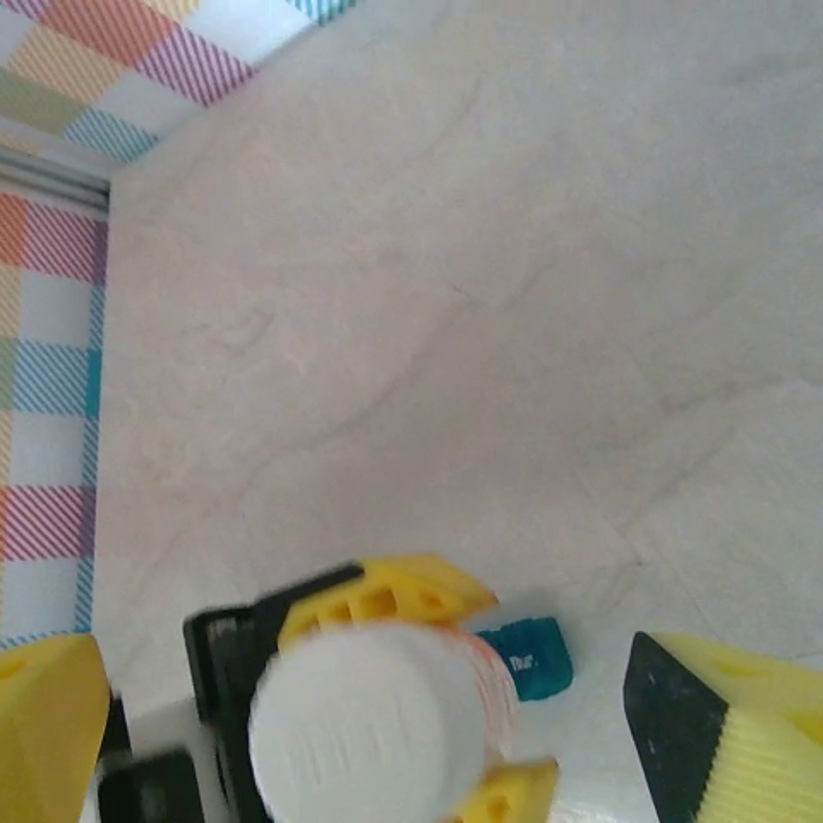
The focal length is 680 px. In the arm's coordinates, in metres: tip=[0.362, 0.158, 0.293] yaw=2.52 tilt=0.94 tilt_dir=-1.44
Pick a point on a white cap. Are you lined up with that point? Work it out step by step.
White cap: pixel (369, 729)
Where the gripper would land, going straight down: (797, 569)
Error right in the image ≈ -0.022 m
Error up in the image ≈ -0.018 m
Image right, in the arm's axes = (cos(yaw), sin(yaw)) = (cos(2.52), sin(2.52)) = (-0.813, 0.582)
Image up, in the arm's axes = (-sin(yaw), cos(yaw)) = (-0.582, -0.813)
Move = error right × image right + error up × image up = -0.022 × (-0.813, 0.582) + (-0.018) × (-0.582, -0.813) = (0.028, 0.002) m
New position = tip + move = (0.362, 0.158) + (0.028, 0.002) = (0.390, 0.160) m
Distance to move = √(0.028² + 0.002²) = 0.028 m
Lined up (within 0.02 m)? 0.028 ≥ 0.02, so no
